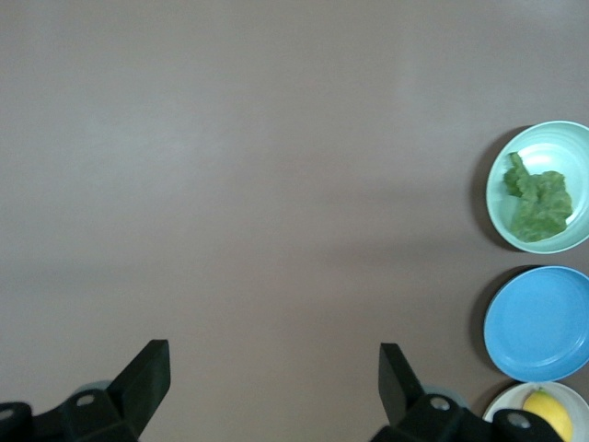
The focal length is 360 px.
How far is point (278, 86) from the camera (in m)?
0.518
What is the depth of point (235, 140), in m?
0.527
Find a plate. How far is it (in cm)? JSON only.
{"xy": [537, 318], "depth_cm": 58.0}
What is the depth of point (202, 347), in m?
0.576
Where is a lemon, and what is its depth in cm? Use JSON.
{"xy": [540, 402], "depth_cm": 57.9}
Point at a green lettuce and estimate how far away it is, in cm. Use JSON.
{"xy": [545, 207], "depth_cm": 54.4}
